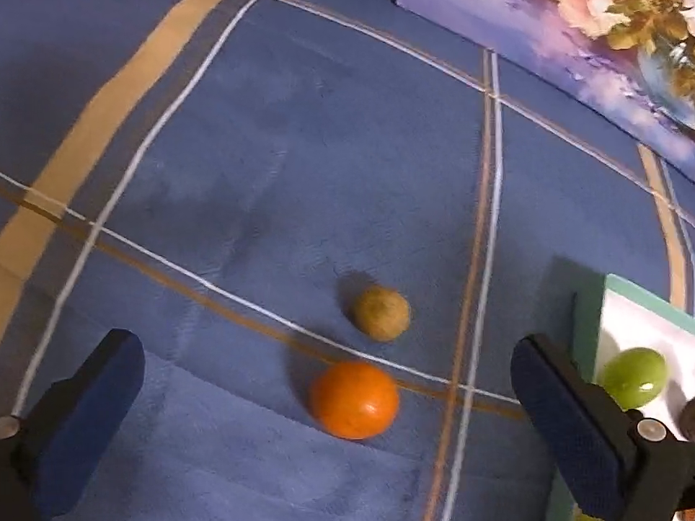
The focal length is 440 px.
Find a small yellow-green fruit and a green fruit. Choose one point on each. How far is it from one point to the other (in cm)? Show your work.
Small yellow-green fruit: pixel (382, 308), depth ≈ 19.2 cm
Green fruit: pixel (634, 377), depth ≈ 19.4 cm
Difference in the image plane ≈ 16.2 cm
Depth difference = 19.4 - 19.2 = 0.2 cm
Distance = √(difference in the image plane² + depth difference²) = √(16.2² + 0.2²) = 16.2 cm
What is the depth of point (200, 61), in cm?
25.9
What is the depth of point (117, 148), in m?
0.214
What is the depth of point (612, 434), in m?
0.061
